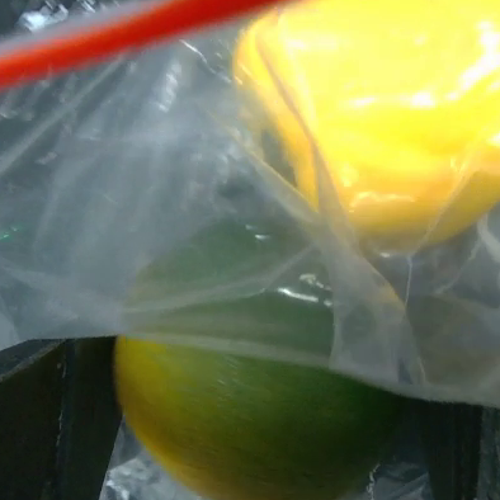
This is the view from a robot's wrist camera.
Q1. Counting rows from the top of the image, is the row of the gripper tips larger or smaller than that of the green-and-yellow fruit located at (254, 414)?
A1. smaller

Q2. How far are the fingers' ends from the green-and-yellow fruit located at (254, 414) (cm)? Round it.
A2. 5 centimeters

